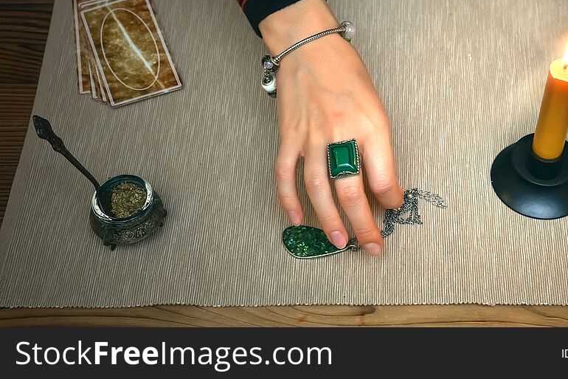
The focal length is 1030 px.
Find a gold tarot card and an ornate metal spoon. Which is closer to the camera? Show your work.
Gold tarot card: pixel (130, 49), depth ≈ 97.4 cm
Ornate metal spoon: pixel (66, 153), depth ≈ 80.1 cm
Depths: 80.1 < 97.4
Closer to the camera: ornate metal spoon
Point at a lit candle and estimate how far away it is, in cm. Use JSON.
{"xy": [557, 105], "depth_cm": 78.2}
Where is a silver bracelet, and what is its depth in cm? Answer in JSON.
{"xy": [275, 60], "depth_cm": 87.3}
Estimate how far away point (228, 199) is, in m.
0.891
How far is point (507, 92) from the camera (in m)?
0.933
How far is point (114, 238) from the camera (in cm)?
85.3
